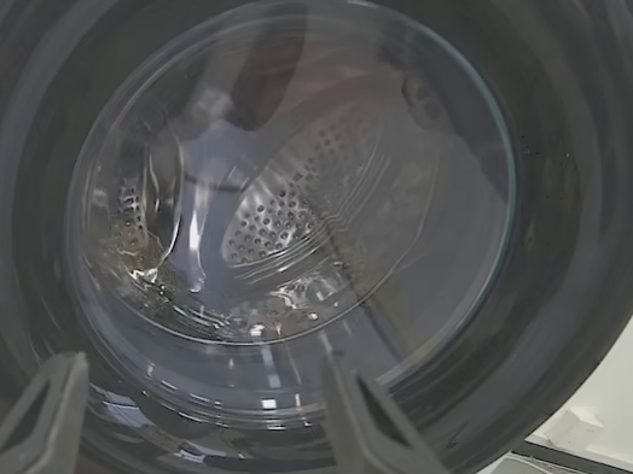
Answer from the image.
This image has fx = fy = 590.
The surface at (193, 298) and the surface at (613, 417): which one is nearer to the camera?
The surface at (193, 298).
From the camera's viewpoint, is the surface at (524, 171) closer in than the surface at (22, 243)? True or false?
False.
How far does the camera sit from the surface at (150, 328)? A rough figure will do.
16 in.
Looking at this photo, what's the depth of the surface at (324, 215)? A rough figure will do.
17 in.
Depth to the surface at (329, 205), please. A rough figure will do.
17 in.
distance the surface at (150, 328) and the surface at (524, 171)
A rough figure will do.
11 in.
